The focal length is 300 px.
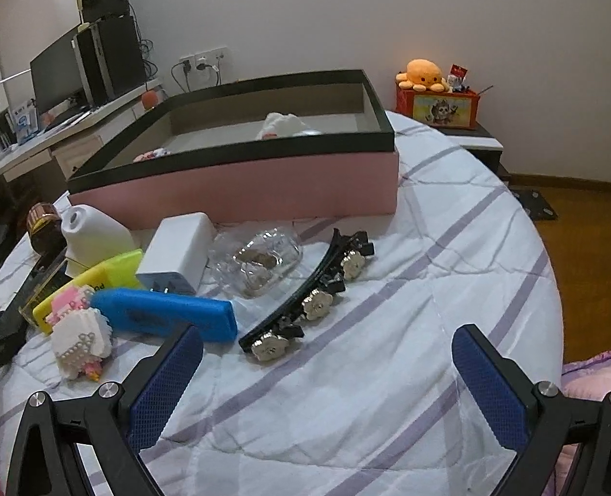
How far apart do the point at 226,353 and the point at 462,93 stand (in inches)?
47.92

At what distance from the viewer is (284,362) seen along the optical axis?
0.12m

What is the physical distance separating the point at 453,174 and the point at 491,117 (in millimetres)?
1336

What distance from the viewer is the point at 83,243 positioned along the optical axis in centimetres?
16.1

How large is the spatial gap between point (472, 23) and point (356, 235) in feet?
4.48

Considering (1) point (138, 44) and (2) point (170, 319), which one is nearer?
(2) point (170, 319)

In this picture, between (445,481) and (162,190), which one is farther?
(162,190)

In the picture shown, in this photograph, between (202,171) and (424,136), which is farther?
(424,136)

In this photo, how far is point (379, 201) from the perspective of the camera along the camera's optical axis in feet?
0.61

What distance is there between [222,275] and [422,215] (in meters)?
0.13

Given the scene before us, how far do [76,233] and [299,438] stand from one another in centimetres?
18.2

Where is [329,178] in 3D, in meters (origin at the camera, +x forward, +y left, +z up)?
(0.179, -0.014, 0.043)

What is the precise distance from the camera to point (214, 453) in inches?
3.75

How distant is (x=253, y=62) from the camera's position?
43.41 inches

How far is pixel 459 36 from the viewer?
2.996ft

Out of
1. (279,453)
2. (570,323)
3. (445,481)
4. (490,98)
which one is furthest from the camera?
(490,98)

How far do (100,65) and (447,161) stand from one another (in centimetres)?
126.6

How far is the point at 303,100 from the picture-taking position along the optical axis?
348 millimetres

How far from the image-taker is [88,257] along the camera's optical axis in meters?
0.17

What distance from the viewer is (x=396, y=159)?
0.17 meters

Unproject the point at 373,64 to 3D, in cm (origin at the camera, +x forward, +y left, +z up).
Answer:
(107.3, -27.6, 78.1)

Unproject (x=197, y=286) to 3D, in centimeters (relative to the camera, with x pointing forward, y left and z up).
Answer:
(16.7, 6.4, -2.3)

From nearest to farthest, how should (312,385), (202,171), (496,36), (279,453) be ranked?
(279,453)
(312,385)
(202,171)
(496,36)
